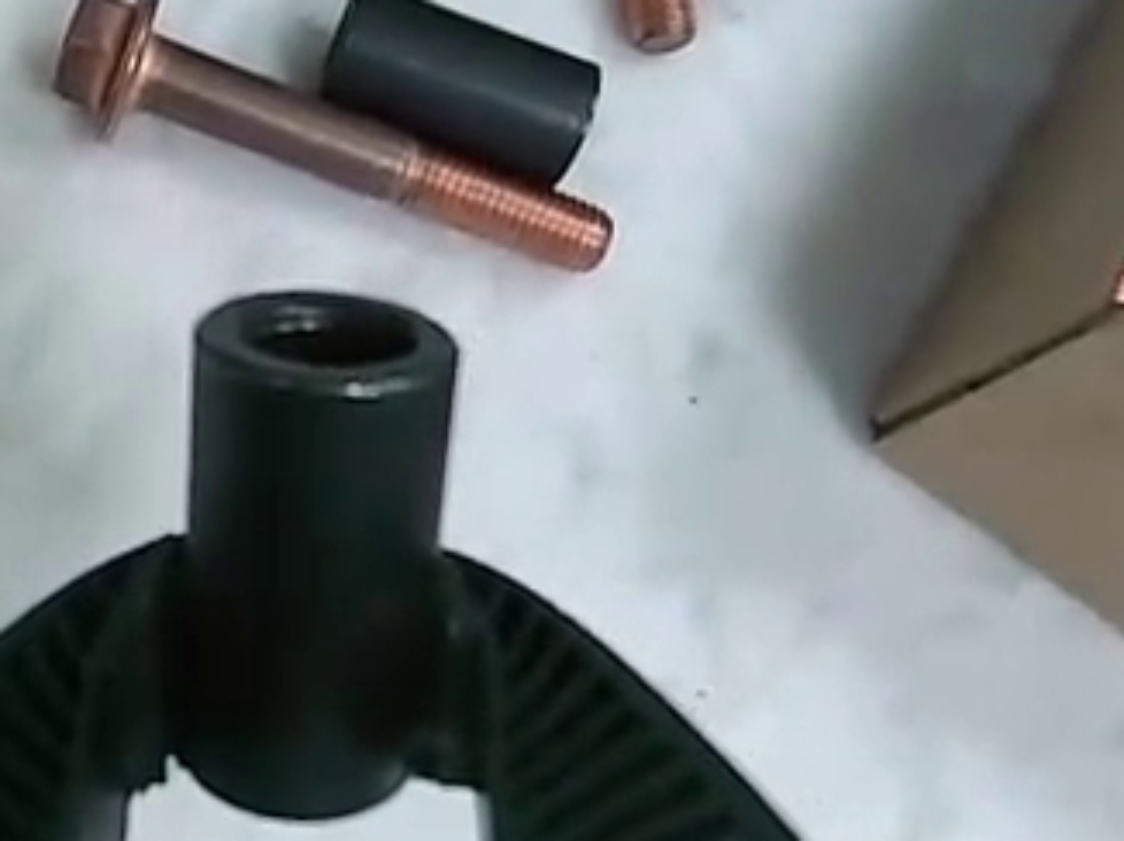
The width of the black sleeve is 2 cm.
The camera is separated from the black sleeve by 11 cm.
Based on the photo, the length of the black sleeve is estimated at 4 cm.
